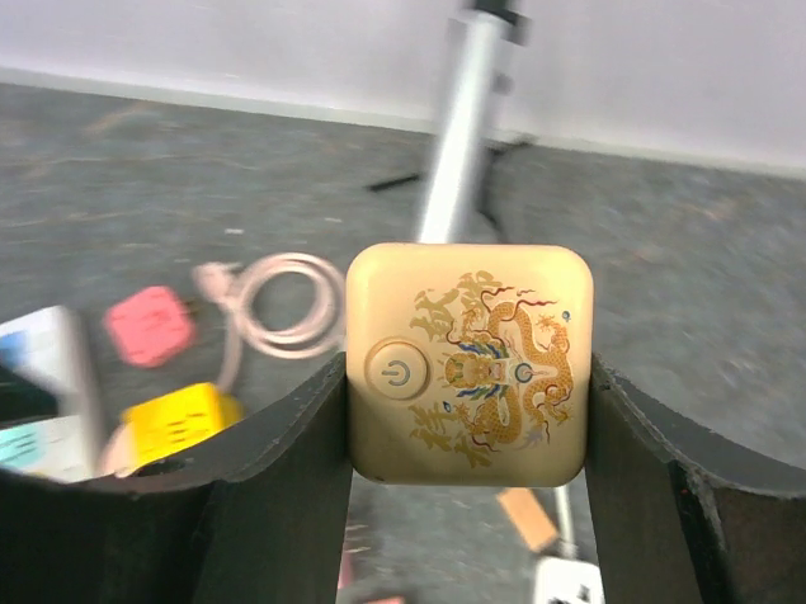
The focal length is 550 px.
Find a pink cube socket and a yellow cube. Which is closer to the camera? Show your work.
Pink cube socket: pixel (149, 324), depth: about 48.7 cm
Yellow cube: pixel (185, 416), depth: about 38.7 cm
Compare the depths: 38.7 < 48.7
Answer: yellow cube
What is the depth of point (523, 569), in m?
0.437
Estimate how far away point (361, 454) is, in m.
0.121
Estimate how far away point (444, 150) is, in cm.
33.4
